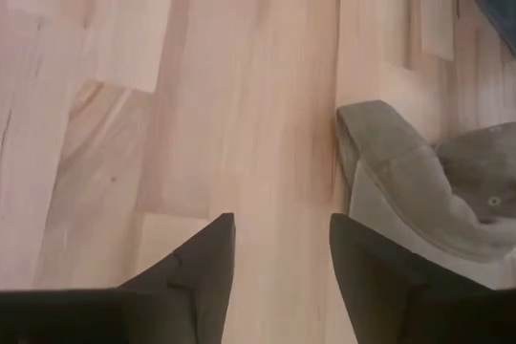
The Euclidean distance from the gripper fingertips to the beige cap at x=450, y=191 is 0.136 meters.
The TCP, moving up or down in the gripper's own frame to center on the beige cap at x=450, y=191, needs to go 0.022 meters down.
